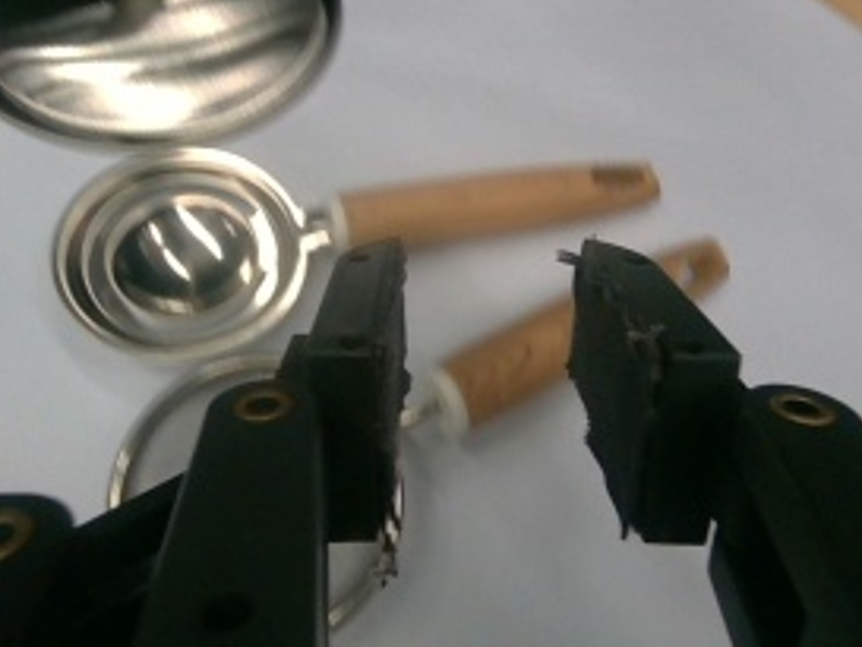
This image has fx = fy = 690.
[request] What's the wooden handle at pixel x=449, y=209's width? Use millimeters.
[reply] 18
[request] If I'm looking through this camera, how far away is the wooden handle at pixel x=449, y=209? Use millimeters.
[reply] 225
